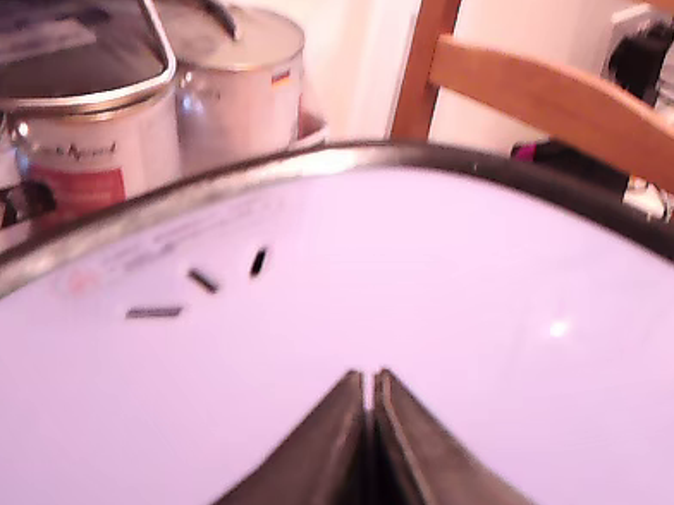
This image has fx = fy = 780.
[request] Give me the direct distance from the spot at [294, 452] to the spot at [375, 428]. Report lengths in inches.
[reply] 0.7 inches
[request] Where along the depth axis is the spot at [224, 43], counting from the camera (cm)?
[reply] 53.8 centimeters
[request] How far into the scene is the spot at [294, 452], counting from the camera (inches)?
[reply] 4.0 inches
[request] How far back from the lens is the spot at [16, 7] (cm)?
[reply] 55.4 centimeters
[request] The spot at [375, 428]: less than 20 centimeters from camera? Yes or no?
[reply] yes
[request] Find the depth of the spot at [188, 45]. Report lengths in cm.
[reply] 53.2 centimeters
